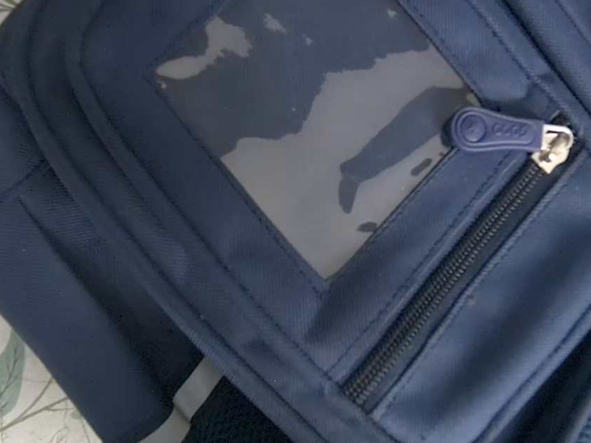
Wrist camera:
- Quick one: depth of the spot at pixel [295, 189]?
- About 14.5 cm from the camera.
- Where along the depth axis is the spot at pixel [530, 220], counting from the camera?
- Maybe 15.1 cm.
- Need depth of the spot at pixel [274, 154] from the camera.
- Approximately 14.4 cm.
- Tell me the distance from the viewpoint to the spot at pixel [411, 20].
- 15.5 cm from the camera.
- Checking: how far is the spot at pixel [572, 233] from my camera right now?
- Looks like 15.1 cm.
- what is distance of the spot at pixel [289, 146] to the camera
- It's 14.5 cm away.
